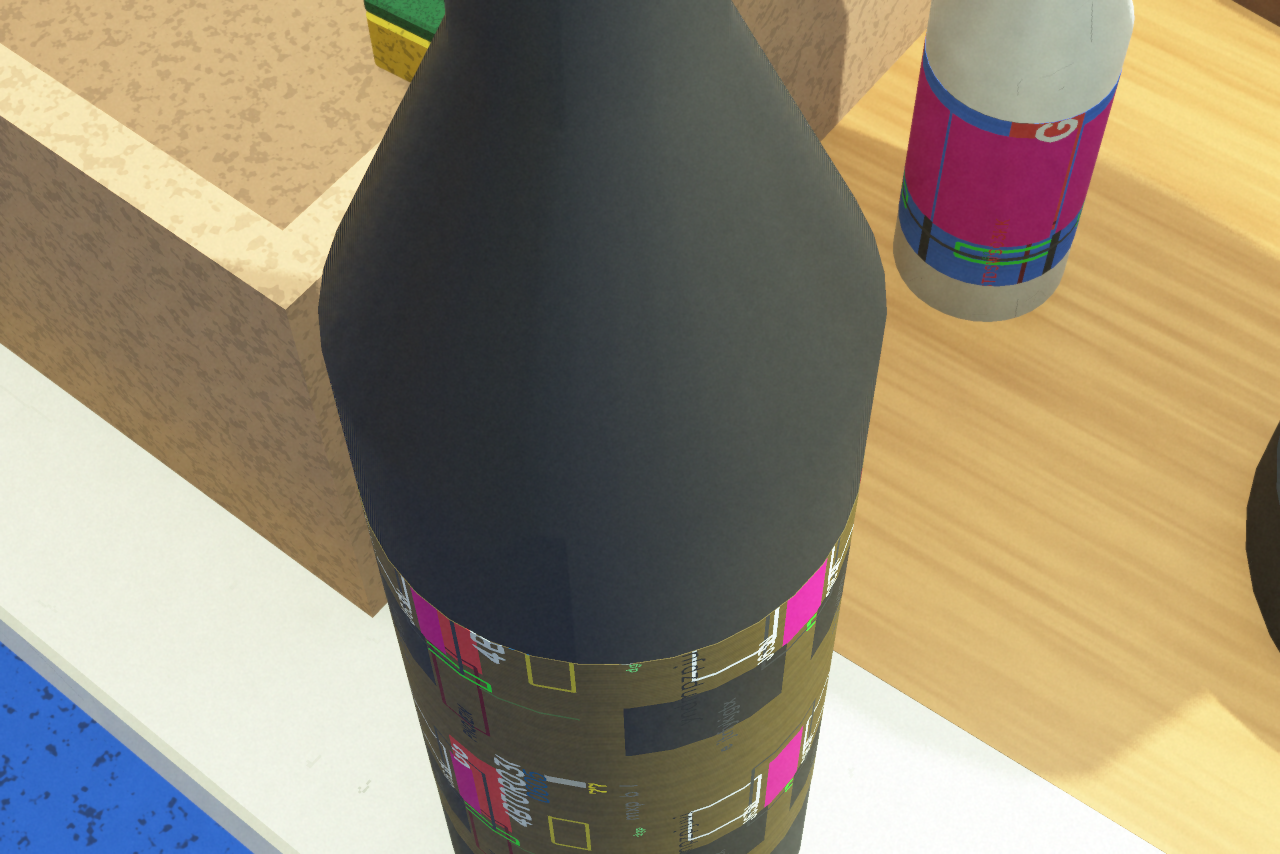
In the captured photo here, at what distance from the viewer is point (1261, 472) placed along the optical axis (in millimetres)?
446

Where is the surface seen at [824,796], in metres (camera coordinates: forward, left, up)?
(0.423, -0.039, -0.079)

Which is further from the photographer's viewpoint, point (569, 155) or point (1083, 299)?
point (1083, 299)

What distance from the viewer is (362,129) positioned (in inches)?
20.41

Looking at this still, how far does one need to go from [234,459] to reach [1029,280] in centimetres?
19.2

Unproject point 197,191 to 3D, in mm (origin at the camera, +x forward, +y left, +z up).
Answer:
(359, 80, 43)

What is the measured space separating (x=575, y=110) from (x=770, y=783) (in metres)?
0.163

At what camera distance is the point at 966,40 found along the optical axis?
1.363 feet

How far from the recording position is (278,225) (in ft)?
1.647

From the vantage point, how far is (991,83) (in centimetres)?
41.7

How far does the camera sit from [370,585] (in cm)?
43.6

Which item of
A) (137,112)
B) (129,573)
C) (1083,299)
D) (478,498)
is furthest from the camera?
(137,112)

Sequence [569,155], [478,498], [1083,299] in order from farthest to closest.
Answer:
[1083,299], [478,498], [569,155]

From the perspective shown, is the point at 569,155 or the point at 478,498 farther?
the point at 478,498

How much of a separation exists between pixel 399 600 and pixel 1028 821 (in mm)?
181

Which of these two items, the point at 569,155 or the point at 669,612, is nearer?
the point at 569,155

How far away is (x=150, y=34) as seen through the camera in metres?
0.537

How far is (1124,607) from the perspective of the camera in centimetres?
44.6

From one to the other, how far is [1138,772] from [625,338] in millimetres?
240

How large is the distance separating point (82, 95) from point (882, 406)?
0.749 ft

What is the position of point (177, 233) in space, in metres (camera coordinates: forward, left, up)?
(0.354, 0.083, 0.035)

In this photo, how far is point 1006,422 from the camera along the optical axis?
0.472 m

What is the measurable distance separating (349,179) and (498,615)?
0.120 metres
